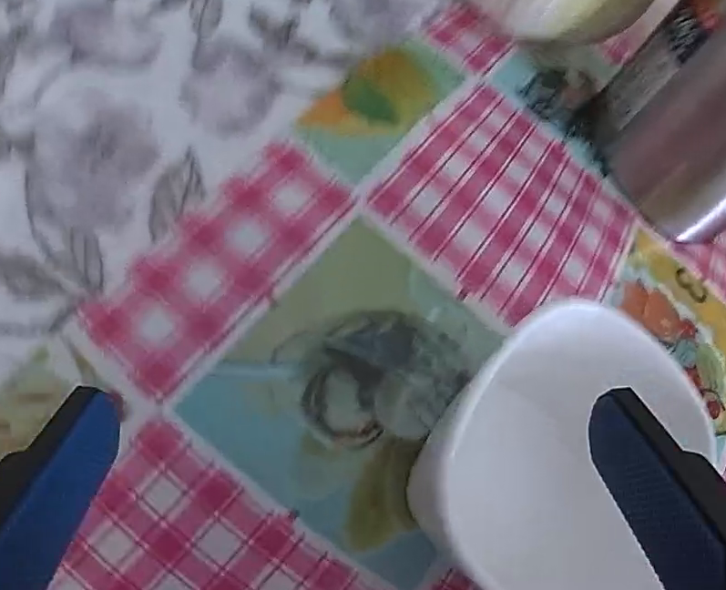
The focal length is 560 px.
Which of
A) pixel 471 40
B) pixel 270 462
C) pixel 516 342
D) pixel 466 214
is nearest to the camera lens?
pixel 516 342

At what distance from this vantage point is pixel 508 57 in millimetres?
326

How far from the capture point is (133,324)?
0.20 m

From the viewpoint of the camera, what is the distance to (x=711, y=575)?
0.06 m

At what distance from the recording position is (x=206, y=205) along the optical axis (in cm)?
22.8

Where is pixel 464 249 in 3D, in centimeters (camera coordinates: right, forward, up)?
(4.7, 25.7, 2.1)

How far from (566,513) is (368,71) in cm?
24.0

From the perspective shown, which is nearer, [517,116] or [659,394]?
[659,394]

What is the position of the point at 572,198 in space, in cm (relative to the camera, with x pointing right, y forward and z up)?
(11.7, 29.2, 5.2)

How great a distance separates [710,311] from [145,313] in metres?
0.31

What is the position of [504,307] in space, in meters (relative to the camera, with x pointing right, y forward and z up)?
(0.065, 0.251, -0.006)

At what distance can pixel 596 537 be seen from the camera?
0.725ft

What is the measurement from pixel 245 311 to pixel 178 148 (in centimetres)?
8.2

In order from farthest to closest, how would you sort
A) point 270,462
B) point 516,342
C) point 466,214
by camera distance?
point 466,214, point 270,462, point 516,342

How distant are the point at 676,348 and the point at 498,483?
0.14m

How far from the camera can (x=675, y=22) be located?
0.808 feet

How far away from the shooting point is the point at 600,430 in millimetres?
109

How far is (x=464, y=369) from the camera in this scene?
9.25 inches

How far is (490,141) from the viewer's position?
0.942 feet

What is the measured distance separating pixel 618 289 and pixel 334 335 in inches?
6.19

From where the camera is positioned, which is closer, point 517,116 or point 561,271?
point 561,271

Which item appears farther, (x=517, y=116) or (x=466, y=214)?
(x=517, y=116)
